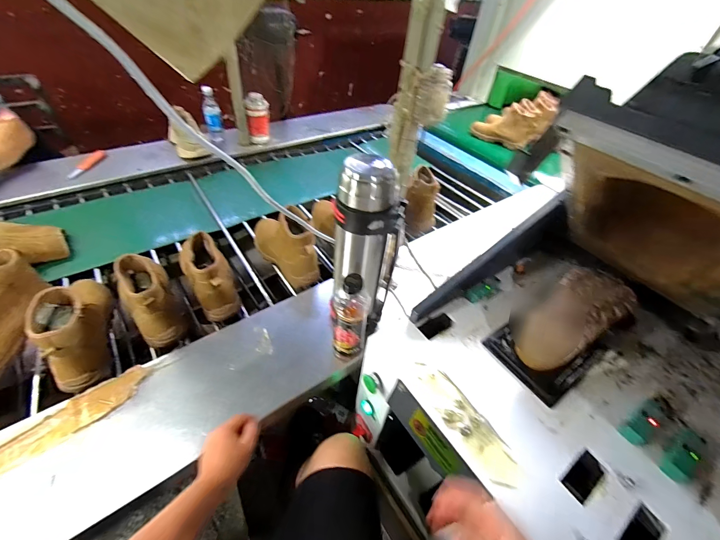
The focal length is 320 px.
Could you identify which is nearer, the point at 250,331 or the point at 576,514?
the point at 576,514

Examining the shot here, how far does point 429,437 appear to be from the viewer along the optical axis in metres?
0.52

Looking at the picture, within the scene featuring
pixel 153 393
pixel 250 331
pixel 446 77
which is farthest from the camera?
pixel 250 331

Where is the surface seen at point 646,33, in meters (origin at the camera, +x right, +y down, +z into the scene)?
(1.271, -1.051, 1.409)

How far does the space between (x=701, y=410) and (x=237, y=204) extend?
1.35m

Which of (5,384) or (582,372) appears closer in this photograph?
(582,372)

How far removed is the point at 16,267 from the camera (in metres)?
0.64

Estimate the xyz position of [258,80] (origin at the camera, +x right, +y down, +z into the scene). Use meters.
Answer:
(-0.420, -0.784, 1.317)

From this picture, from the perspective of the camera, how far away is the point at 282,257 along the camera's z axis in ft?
2.75

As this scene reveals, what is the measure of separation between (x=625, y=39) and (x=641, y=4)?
124mm

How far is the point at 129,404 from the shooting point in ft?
1.97

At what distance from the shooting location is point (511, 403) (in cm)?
51.7

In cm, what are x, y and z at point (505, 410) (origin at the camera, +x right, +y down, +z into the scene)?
(23.3, 22.5, 50.9)

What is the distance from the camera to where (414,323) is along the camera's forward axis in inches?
24.06

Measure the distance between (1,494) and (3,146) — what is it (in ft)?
3.35

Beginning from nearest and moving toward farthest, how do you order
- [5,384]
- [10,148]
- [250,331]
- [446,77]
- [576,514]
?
[576,514]
[446,77]
[250,331]
[5,384]
[10,148]

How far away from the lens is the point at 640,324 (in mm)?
637

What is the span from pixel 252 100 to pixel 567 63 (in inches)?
63.92

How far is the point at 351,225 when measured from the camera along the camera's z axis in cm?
58.3

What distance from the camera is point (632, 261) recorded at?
651 mm

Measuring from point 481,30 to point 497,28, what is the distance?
131 millimetres

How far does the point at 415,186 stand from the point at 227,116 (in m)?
0.85

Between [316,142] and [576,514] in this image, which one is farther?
[316,142]
